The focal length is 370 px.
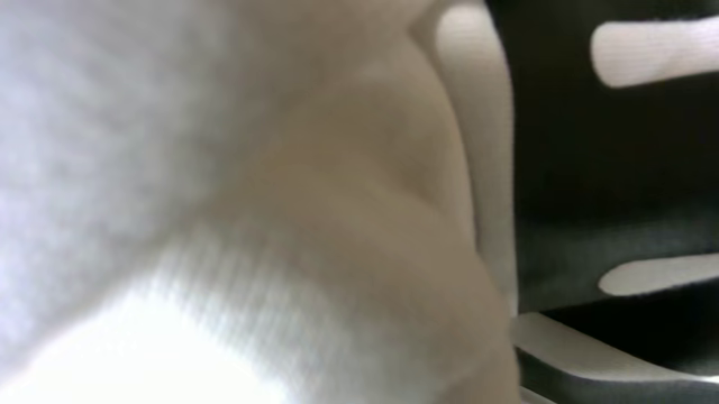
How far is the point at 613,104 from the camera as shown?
0.074 meters

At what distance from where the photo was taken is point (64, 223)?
0.229 feet

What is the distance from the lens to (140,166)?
0.229 feet

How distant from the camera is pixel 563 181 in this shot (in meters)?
0.077
